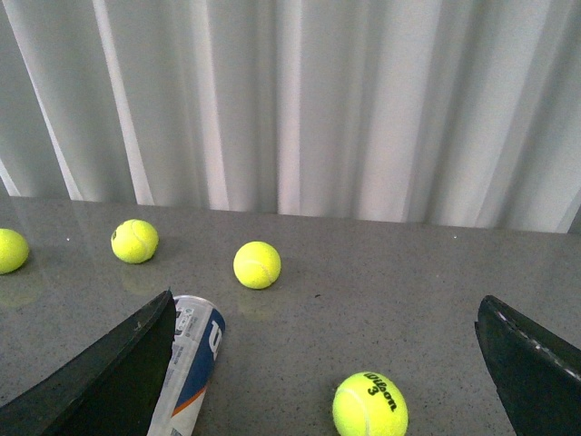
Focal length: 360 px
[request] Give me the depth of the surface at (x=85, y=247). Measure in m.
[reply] 0.607 m
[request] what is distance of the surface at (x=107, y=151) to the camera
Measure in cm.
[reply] 72.2 cm
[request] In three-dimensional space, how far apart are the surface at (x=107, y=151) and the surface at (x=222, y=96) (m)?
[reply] 0.291 m
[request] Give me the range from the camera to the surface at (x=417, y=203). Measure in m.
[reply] 0.725 m
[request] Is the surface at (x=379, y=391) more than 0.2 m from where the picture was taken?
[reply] yes
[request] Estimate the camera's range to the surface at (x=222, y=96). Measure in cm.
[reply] 59.9 cm
